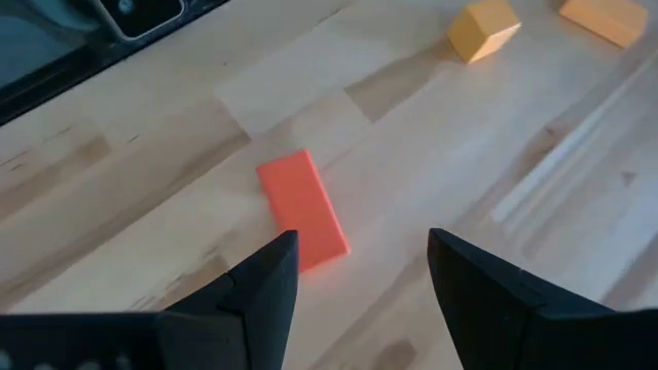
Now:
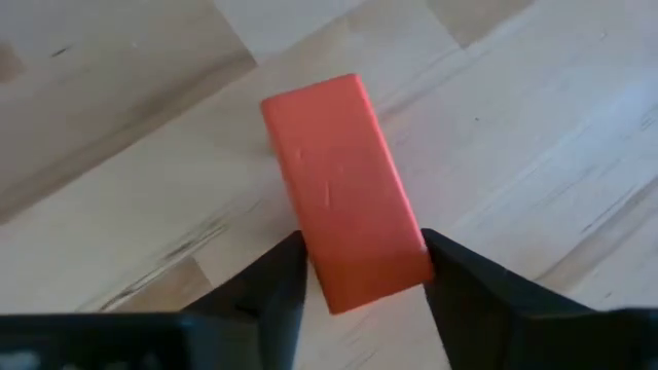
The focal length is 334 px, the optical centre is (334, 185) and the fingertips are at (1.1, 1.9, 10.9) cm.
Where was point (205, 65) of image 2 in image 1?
[219, 142]
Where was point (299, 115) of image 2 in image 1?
[278, 173]
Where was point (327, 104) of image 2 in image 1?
[291, 167]
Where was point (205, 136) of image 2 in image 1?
[222, 184]
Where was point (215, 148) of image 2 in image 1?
[228, 191]
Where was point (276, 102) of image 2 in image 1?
[264, 168]
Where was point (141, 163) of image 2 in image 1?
[185, 202]
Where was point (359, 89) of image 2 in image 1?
[308, 159]
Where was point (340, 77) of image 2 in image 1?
[297, 152]
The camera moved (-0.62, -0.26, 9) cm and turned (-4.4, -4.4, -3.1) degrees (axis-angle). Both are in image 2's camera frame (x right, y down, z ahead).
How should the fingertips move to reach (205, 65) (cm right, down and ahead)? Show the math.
In image 1: (219, 142)
Lens distortion: small
With the camera's turn undone = (219, 142) rotated by (4.4, 4.4, 3.1) degrees = (249, 111)
Disparity in y = 111 - 65 = 46 px
Pixels from centre = 111 - 185 = -74 px
Depth = (focal length · move down - pixels from centre · move ahead) / disparity = (334 · (-0.26) - (-74) · 9) / 46 = (-86.84 - (-666)) / 46 = 579.16 / 46 = 12.6 cm
Right of the camera = (x - centre x) · depth / focal length = (205 - 334) · 12.6 / 334 = -4.9 cm
Down from the camera = (y - centre y) · depth / focal length = (65 - 185) · 12.6 / 334 = -4.5 cm
From the fingertips = (right, down, depth) - fingertips = (-4.9, -4.5, 12.6) - (1.1, 1.9, 10.9) = (-6.0, -6.4, 1.7) cm
Between the fingers? no
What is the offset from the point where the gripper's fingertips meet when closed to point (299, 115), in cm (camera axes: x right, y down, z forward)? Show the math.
In image 1: (278, 173)
Lens distortion: small
With the camera's turn undone = (278, 173) rotated by (4.4, 4.4, 3.1) degrees = (305, 145)
Disparity in y = 145 - 115 = 30 px
Pixels from centre = 145 - 185 = -40 px
Depth = (focal length · move down - pixels from centre · move ahead) / disparity = (334 · (-0.26) - (-40) · 9) / 30 = (-86.84 - (-360)) / 30 = 273.16 / 30 = 9.1 cm
Right of the camera = (x - centre x) · depth / focal length = (299 - 334) · 9.1 / 334 = -1.0 cm
Down from the camera = (y - centre y) · depth / focal length = (115 - 185) · 9.1 / 334 = -1.9 cm
From the fingertips = (right, down, depth) - fingertips = (-1.0, -1.9, 9.1) - (1.1, 1.9, 10.9) = (-2.1, -3.8, -1.8) cm
Between the fingers? no
